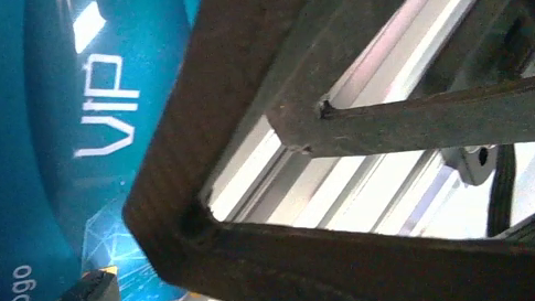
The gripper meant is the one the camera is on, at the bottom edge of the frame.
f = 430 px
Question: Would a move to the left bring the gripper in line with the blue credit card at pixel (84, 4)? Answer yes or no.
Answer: Yes

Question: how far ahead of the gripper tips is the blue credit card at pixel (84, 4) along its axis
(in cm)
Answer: 0.9cm or so.

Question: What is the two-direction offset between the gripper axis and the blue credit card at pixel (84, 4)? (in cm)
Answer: Shift 2.4cm left and 6.0cm up.

